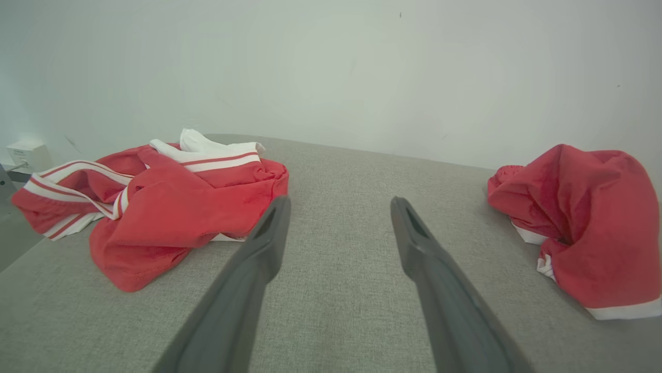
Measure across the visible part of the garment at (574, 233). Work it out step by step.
Real span ≈ 14.9 cm
Opposite edges: (571, 146), (577, 301)
Apparent span = √((577 − 571)² + (301 − 146)²) = 155 px
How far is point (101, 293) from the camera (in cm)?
19.8
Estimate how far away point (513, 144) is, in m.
0.641
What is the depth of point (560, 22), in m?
0.495
